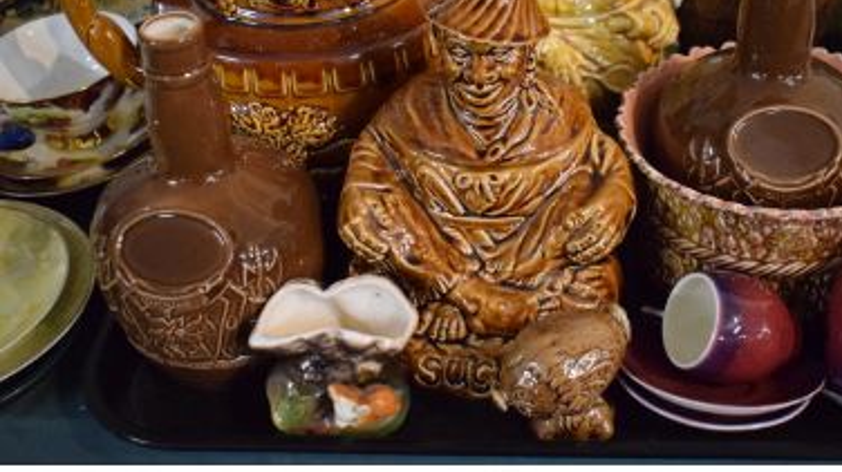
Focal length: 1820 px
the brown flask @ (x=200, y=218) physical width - 12.0 cm.
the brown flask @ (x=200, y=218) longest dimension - 19.9 cm.
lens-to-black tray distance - 100.7 cm.
